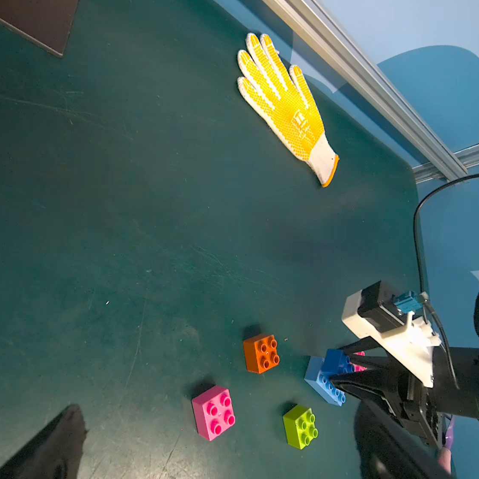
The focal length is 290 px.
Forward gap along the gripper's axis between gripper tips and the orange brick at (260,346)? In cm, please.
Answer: 15.8 centimetres or so.
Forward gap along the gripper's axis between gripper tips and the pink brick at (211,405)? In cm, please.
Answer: 10.2 centimetres or so.
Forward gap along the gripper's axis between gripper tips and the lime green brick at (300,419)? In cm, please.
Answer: 14.3 centimetres or so.
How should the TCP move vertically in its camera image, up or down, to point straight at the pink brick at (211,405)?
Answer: Down, in the camera frame.
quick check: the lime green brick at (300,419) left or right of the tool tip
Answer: Right.
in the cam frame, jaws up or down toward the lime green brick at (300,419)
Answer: Down in the wrist-cam view.
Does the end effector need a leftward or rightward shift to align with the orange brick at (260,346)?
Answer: I'm going with right.
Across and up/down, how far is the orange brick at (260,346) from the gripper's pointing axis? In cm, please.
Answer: Go 4.2 centimetres right and 14.5 centimetres down.
